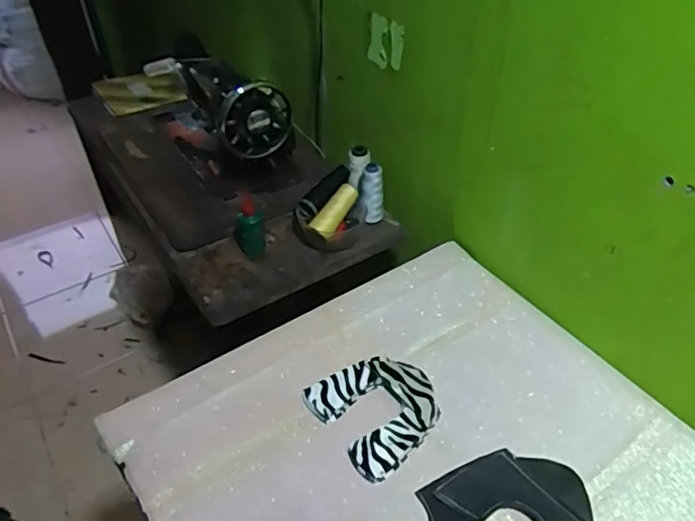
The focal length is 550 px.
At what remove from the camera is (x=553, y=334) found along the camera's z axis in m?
0.81

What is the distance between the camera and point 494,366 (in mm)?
758

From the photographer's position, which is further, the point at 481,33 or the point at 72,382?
the point at 72,382

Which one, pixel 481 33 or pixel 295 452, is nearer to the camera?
pixel 295 452

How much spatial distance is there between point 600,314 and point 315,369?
39.8cm

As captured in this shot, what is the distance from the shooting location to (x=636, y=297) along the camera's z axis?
675 millimetres

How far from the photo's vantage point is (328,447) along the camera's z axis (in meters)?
0.68

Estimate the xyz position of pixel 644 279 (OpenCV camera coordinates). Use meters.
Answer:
(0.364, 0.023, 0.658)

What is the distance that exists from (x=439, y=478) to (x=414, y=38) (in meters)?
0.66

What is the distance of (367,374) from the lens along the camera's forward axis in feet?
2.45

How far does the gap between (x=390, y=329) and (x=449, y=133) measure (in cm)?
34.5

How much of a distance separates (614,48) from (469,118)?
0.896 feet

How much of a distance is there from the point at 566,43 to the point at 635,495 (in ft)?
1.78

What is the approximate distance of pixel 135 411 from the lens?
0.71 metres

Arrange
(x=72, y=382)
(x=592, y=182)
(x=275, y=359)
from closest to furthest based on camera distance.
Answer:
(x=592, y=182) → (x=275, y=359) → (x=72, y=382)

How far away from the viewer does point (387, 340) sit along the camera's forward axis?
80.5cm

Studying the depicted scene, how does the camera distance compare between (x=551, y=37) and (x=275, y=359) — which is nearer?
(x=551, y=37)

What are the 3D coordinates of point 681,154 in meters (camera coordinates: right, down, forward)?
(0.358, -0.114, 0.573)

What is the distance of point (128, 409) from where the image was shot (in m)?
0.71

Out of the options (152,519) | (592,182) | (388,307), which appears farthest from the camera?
(388,307)

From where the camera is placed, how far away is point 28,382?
5.354ft

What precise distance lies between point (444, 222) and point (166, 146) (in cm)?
59.7

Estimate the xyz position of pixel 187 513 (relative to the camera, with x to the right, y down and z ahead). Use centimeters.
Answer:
(-17.9, 28.4, 62.3)
